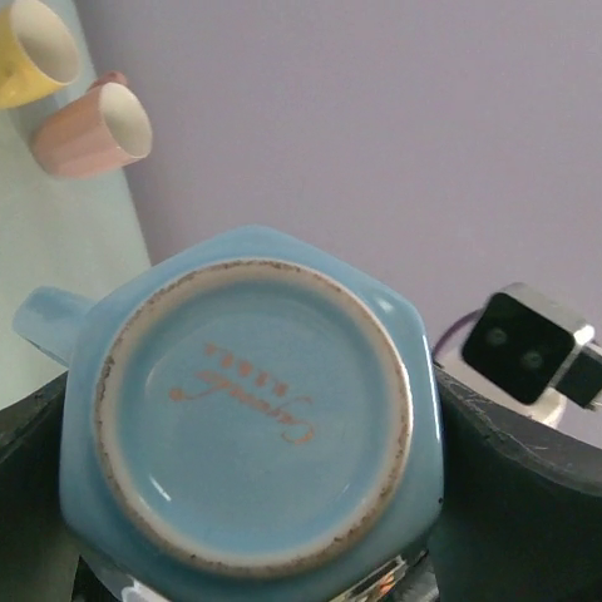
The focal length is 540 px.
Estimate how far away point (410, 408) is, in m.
0.08
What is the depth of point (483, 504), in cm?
9.9
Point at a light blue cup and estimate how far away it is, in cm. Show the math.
Position in the image: (251, 435)
Edge pixels: (60, 473), (431, 375)
Size in the image = sqrt((431 - 60)^2 + (473 - 375)^2) = 384 px
Actual size ≈ 6.2 cm
Depth = focal length * actual size / size in the image = 540 * 6.2 / 384 = 8.7 cm
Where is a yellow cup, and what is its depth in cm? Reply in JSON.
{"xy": [23, 55], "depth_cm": 47.2}
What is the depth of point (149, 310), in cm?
8.4
